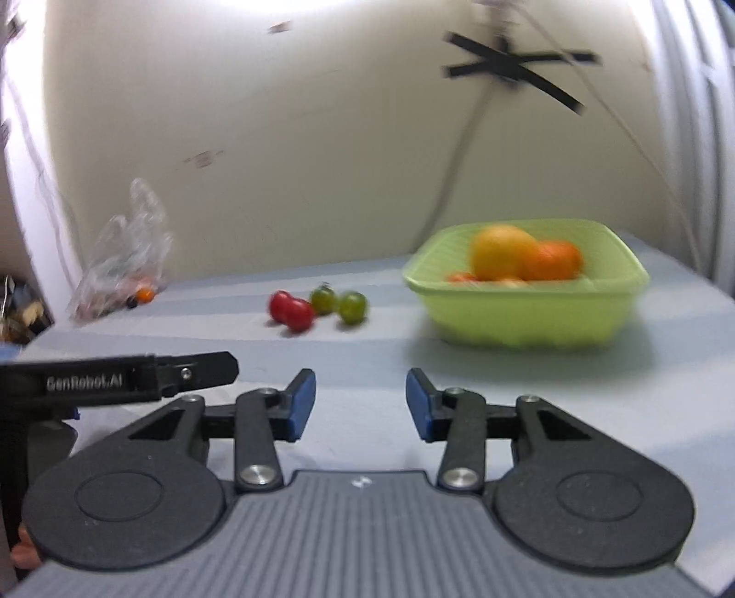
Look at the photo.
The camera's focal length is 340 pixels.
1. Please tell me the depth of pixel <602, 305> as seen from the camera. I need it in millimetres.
Looks like 161 mm.
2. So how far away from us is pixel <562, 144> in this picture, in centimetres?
Close to 38.2 cm.
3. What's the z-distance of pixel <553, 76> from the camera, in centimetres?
Close to 34.2 cm.
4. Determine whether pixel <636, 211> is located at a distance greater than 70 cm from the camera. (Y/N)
N.
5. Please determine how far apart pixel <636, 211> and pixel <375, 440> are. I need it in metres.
That's roughly 0.517 m.
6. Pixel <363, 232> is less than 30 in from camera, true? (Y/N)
Y.
